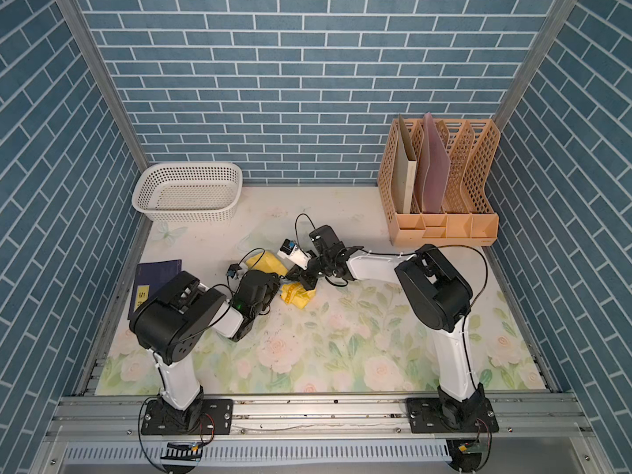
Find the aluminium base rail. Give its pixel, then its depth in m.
(254, 417), 0.764 m
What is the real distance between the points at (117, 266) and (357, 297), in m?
0.753
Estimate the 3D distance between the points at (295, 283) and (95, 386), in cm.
55.8
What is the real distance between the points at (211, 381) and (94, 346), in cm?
36.5
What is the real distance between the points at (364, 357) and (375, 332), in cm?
7.6
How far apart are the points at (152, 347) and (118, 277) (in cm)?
64.6
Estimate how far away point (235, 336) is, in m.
0.711
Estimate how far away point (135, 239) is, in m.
1.135
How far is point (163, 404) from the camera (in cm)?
65.3
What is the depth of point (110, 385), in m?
0.802
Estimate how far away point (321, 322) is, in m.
0.899
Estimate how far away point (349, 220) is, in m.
1.126
